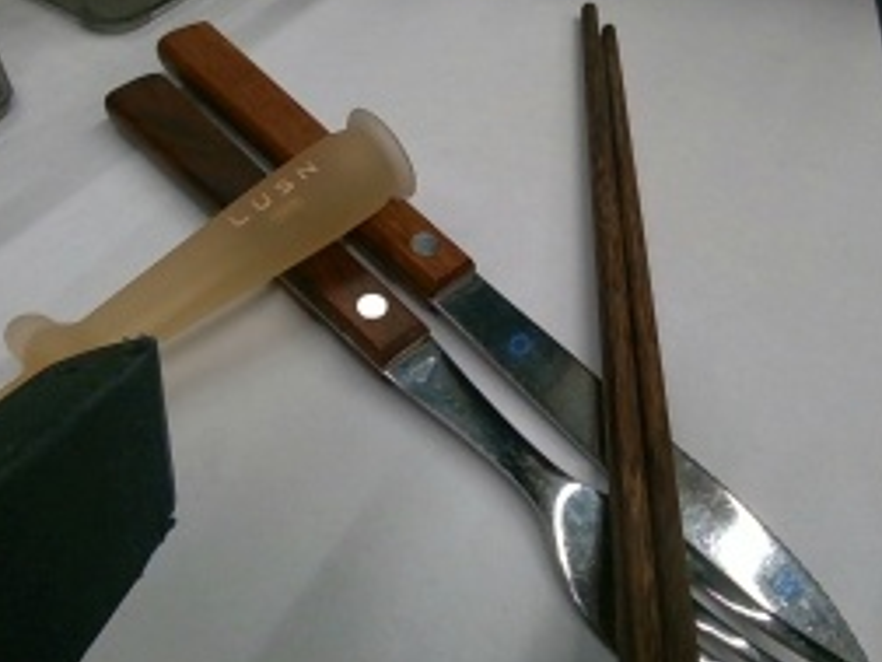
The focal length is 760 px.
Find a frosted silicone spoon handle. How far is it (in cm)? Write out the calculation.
Position in the image: (337, 183)
Endpoints: (21, 373), (398, 143)
Span in pixels = sqrt((398 - 21)**2 + (373 - 143)**2) = 442 px
Physical span ~ 7.9 cm
Distance from the camera = focal length * physical span / span in pixels = 760 * 7.9 / 442 = 13.6 cm
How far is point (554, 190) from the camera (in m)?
0.189
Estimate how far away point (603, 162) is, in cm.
19.2
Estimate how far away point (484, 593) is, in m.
0.127
